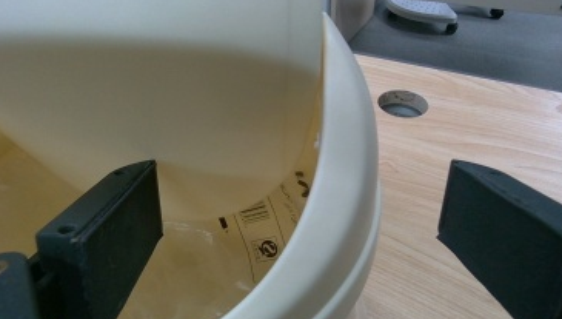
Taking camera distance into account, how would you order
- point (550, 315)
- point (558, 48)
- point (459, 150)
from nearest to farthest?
1. point (550, 315)
2. point (459, 150)
3. point (558, 48)

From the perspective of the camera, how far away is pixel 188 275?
211 millimetres

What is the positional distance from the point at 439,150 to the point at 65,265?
0.29 meters

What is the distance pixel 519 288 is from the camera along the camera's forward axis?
72mm

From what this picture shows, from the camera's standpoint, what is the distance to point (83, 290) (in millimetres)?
60

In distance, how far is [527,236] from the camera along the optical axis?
0.07 m

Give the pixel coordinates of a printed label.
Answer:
(256, 230)

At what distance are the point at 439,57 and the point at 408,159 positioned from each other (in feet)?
4.73

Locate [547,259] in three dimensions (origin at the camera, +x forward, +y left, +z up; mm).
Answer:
(65, -51, -19)

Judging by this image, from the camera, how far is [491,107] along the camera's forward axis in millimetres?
335

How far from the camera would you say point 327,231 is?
0.07 m

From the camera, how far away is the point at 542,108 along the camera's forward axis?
1.075 feet

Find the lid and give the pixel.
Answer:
(145, 62)

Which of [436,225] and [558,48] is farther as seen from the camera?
[558,48]

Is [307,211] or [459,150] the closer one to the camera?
[307,211]

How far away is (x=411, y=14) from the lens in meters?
1.69

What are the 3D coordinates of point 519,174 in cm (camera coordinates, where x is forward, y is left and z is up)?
(26.9, -18.9, -1.2)

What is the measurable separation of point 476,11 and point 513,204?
219.7cm

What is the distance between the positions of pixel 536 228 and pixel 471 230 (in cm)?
1.8
